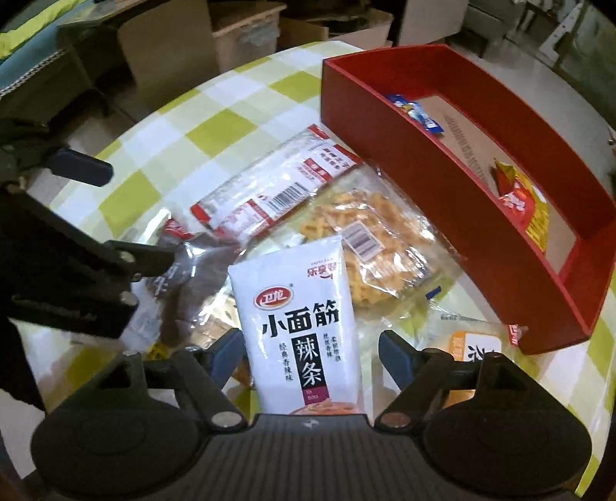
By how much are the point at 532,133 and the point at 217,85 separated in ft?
1.20

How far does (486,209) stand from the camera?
14.7 centimetres

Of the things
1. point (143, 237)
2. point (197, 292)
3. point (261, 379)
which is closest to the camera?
point (261, 379)

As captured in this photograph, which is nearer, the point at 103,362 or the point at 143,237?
the point at 103,362

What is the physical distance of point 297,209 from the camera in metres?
0.21

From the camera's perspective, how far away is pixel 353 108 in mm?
200

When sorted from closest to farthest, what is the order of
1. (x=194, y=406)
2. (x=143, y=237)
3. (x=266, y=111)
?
(x=194, y=406)
(x=143, y=237)
(x=266, y=111)

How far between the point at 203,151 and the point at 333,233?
0.15m

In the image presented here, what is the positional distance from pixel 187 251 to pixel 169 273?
0.066ft

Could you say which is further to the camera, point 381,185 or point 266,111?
point 266,111

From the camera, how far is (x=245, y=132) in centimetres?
24.7

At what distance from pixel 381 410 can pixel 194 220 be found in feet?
0.64

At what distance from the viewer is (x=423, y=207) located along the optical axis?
20.2 cm

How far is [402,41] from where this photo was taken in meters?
0.57

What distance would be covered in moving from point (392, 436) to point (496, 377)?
0.04 meters

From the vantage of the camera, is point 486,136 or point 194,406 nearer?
point 194,406

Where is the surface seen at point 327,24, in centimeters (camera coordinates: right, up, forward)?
(4.1, 56.7, 48.1)

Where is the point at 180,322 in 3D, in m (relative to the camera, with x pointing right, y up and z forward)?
(-0.086, -0.036, 0.173)

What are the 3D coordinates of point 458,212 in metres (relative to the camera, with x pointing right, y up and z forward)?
(0.099, 0.038, 0.171)

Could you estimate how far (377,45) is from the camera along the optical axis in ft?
1.79

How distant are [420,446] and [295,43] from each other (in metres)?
0.67

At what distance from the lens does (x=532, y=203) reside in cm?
18.9

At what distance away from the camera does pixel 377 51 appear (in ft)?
0.66
